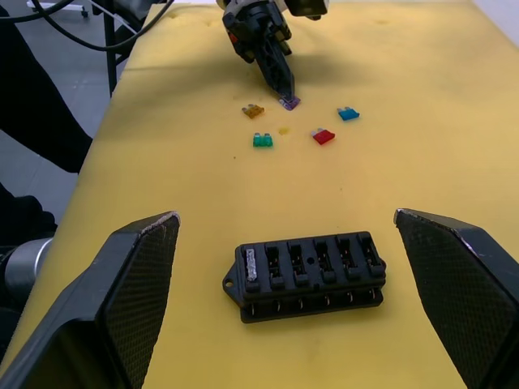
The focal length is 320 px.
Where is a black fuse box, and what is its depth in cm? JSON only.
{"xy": [306, 275], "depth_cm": 19.7}
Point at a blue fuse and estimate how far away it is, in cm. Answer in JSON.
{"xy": [346, 113], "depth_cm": 33.5}
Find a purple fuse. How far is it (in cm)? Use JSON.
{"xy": [289, 105], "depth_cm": 34.5}
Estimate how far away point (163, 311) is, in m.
0.086
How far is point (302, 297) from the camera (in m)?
0.199
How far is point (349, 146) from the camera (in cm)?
31.0
